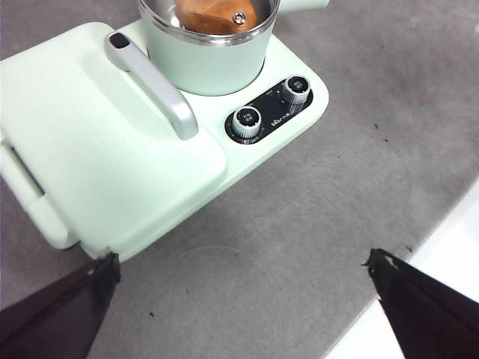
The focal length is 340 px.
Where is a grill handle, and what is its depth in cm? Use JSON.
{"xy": [153, 85], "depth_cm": 33.6}
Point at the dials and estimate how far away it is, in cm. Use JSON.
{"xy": [247, 123], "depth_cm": 39.5}
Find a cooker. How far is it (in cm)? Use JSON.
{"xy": [98, 149], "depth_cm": 34.1}
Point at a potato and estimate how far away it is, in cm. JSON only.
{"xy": [213, 13], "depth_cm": 37.1}
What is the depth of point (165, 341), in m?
0.357
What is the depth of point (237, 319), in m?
0.374
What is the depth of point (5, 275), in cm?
36.7
